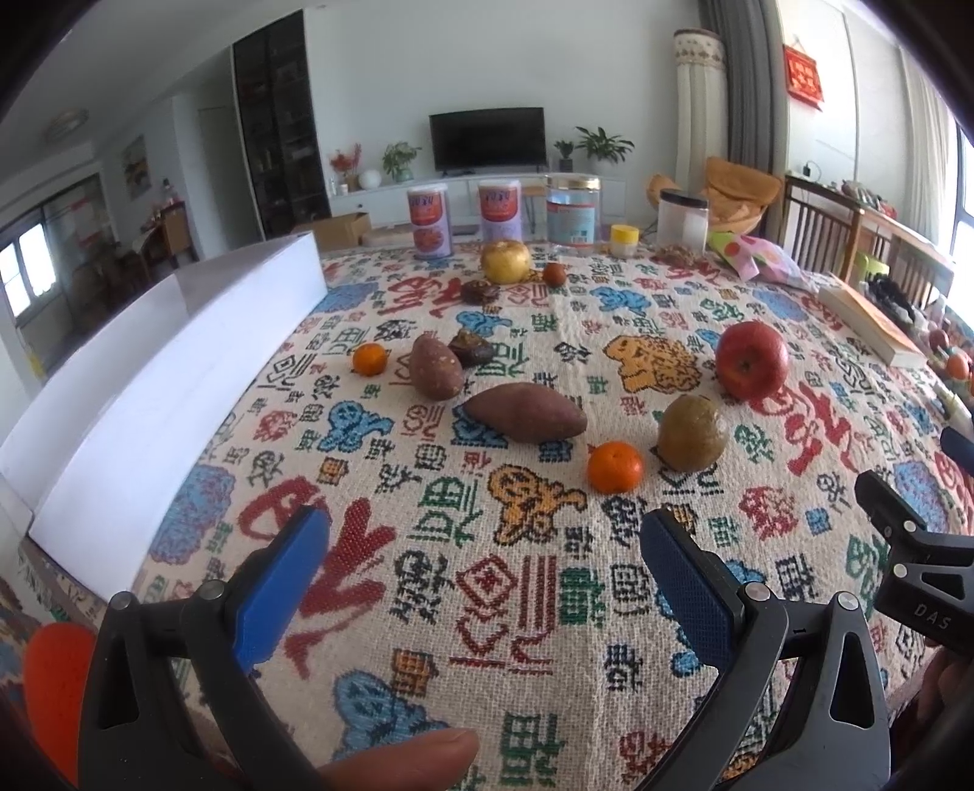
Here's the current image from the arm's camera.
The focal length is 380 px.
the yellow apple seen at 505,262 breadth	6.3 cm
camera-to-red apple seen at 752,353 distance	23.3 cm
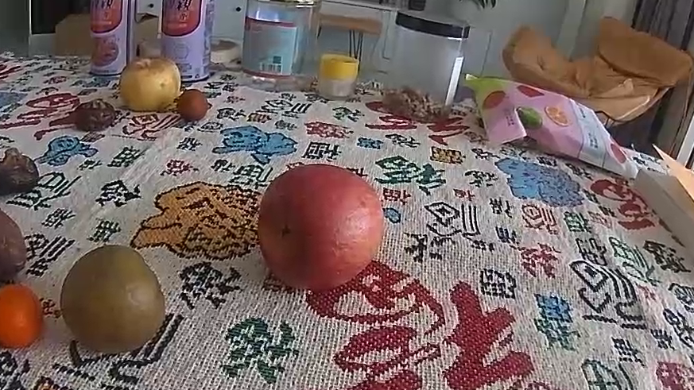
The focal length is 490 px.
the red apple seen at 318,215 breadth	6.4 cm
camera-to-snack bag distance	48.6 cm
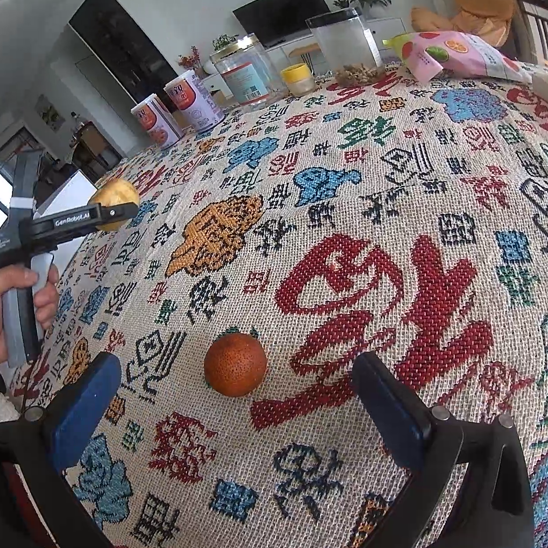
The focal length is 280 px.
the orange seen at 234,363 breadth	2.9 cm
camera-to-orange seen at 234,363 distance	12.2 cm
